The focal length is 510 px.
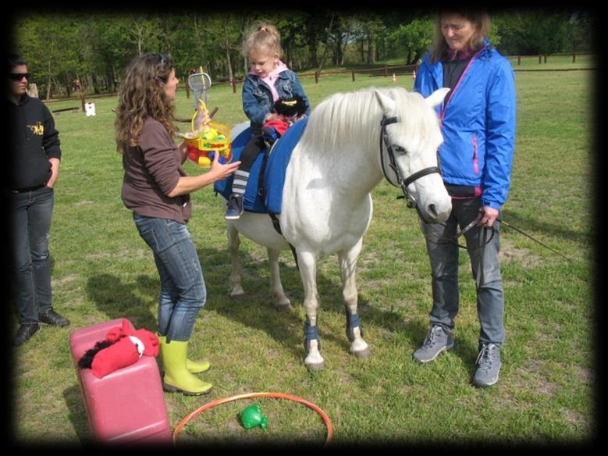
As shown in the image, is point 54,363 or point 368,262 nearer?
point 54,363

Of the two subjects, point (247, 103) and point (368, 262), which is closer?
point (247, 103)

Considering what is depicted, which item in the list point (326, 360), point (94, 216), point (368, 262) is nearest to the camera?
point (326, 360)

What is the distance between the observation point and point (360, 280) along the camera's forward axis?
18.0 ft

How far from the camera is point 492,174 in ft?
10.5

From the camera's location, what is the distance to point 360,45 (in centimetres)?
7100

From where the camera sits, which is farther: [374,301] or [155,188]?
[374,301]

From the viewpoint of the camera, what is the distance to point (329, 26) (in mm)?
53781

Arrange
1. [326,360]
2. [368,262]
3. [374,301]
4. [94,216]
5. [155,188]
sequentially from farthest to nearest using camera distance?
[94,216], [368,262], [374,301], [326,360], [155,188]

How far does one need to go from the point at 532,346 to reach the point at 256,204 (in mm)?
2458

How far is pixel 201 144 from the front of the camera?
3371 mm

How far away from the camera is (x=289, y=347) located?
14.1 feet

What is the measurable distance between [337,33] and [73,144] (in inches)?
1934

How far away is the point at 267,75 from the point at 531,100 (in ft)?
57.4

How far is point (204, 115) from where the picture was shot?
11.5 feet

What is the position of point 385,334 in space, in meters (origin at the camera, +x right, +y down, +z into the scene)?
(0.70, 0.92, 4.37)

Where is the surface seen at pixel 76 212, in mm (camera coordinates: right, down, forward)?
(-3802, -255, 8477)

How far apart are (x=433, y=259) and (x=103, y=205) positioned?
22.1 ft

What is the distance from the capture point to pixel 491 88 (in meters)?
3.16

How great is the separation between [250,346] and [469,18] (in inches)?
117

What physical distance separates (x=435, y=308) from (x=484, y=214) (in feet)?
3.51

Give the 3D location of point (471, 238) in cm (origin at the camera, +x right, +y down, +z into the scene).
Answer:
(117, 7, 354)

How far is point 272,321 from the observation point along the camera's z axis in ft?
15.6
